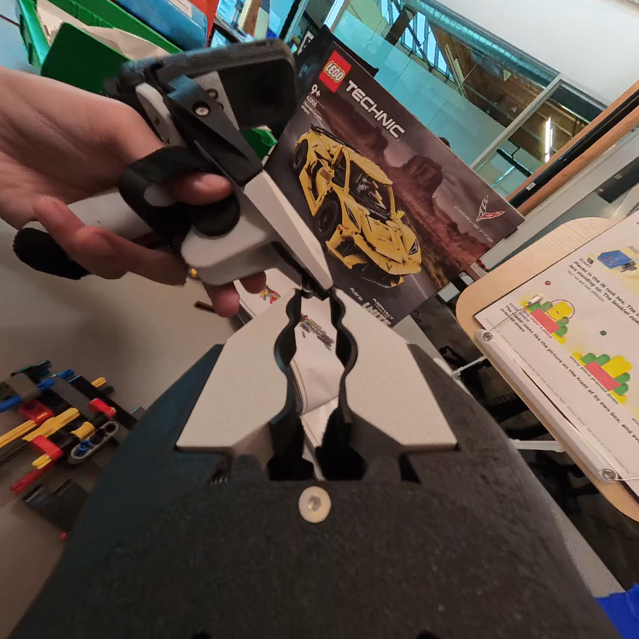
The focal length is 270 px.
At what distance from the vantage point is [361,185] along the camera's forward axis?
1.408ft

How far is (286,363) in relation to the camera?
107 mm

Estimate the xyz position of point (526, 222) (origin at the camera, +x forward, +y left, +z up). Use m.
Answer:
(3.049, -2.356, 1.100)

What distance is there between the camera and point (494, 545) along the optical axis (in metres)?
0.044

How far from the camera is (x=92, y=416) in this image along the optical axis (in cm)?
16.5

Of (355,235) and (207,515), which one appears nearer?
(207,515)

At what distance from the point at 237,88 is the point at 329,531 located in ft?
0.784

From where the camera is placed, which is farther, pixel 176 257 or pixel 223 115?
pixel 176 257

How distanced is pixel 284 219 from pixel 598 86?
4.374 m

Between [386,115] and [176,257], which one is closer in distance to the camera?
[176,257]

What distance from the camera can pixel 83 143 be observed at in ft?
0.437

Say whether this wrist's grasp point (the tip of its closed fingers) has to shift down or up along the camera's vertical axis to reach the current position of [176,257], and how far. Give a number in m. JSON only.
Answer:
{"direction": "up", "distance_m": 0.025}

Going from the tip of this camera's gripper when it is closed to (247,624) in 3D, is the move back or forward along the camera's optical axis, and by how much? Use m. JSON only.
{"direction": "back", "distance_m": 0.115}

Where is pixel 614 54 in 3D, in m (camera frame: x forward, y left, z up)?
(2.567, -2.822, 2.535)

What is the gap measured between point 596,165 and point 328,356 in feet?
12.969

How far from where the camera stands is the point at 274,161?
1.603 ft

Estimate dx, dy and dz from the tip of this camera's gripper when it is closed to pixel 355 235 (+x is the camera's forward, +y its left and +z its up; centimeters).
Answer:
(30.2, -6.2, 12.7)

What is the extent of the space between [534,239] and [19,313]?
4016mm

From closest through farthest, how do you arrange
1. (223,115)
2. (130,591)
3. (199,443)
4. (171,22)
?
(130,591) < (199,443) < (223,115) < (171,22)

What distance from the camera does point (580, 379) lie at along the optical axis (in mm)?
338

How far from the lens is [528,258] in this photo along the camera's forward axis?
1.281 ft

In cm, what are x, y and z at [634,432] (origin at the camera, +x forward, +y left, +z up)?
(31.2, -36.6, -13.2)

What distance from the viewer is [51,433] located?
0.479 feet

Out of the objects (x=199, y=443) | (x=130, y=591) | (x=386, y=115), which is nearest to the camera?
(x=130, y=591)

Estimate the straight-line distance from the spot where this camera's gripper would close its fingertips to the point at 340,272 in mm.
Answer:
342

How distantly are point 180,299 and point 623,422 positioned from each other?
0.521 meters

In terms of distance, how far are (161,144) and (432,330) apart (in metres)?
2.952
